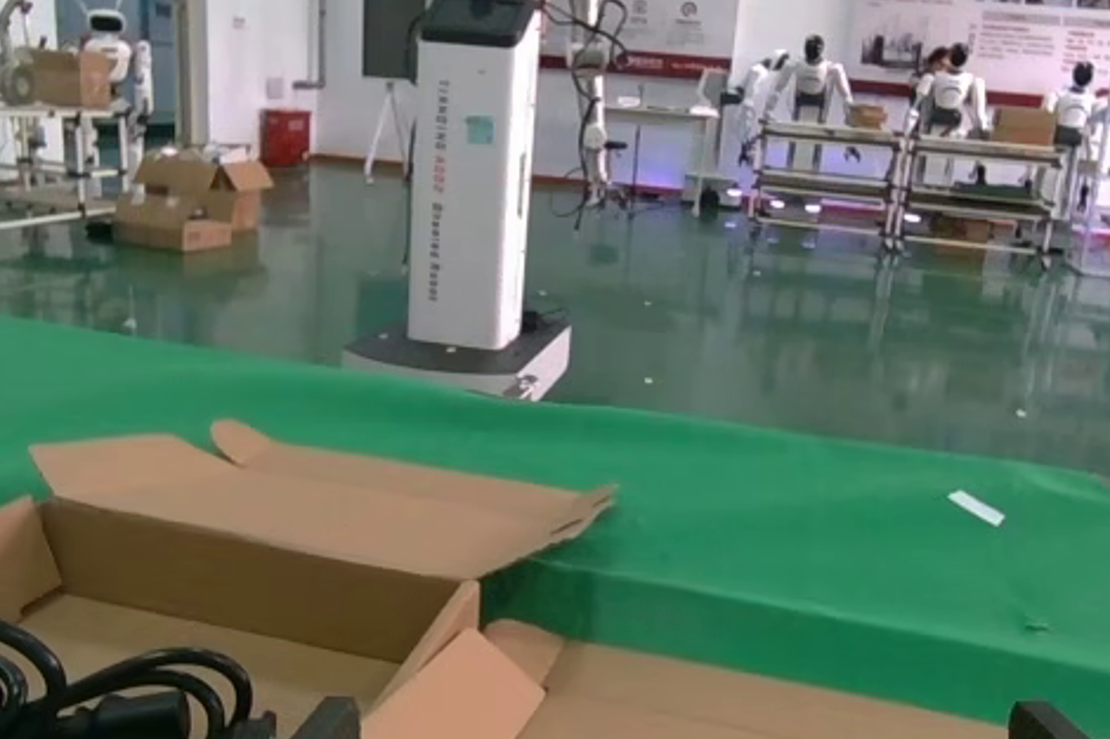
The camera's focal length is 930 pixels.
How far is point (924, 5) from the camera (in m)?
6.14
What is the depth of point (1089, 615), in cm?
53.7
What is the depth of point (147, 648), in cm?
45.2
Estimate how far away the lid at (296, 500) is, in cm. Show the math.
Real span ~ 29.9 cm
Edges: (35, 458), (552, 542)
Apparent span = sqrt((552 - 35)**2 + (542 - 458)**2) = 524 px
Distance from the camera = focal length * real span / apparent span = 930 * 29.9 / 524 = 53.1 cm
